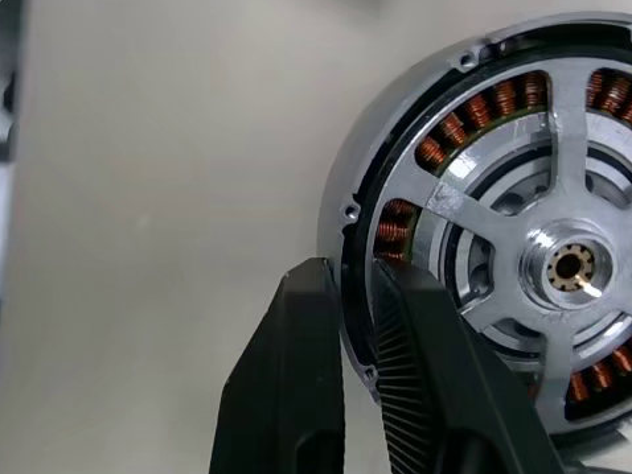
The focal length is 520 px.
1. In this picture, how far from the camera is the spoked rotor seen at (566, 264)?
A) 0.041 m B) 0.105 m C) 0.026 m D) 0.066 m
B) 0.105 m
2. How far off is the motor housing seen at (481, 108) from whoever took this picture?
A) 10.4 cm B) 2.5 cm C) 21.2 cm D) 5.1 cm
A) 10.4 cm
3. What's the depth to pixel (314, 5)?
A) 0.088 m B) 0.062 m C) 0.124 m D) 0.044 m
C) 0.124 m
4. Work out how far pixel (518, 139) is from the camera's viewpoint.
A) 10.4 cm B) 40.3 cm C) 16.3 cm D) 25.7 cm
A) 10.4 cm
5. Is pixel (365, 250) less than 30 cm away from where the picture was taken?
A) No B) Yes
B) Yes
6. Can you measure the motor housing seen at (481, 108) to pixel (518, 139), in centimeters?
0.9 cm.
